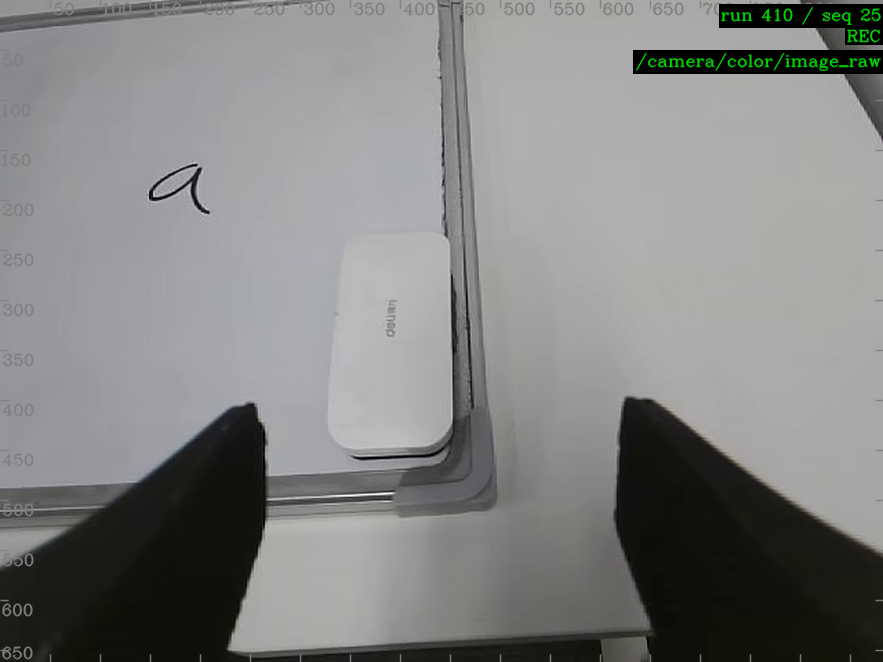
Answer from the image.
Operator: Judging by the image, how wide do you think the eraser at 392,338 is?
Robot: Looks like 6.1 centimetres.
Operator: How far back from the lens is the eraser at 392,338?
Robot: 35.1 centimetres from the camera.
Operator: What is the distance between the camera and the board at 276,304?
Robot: It's about 39.8 centimetres away.
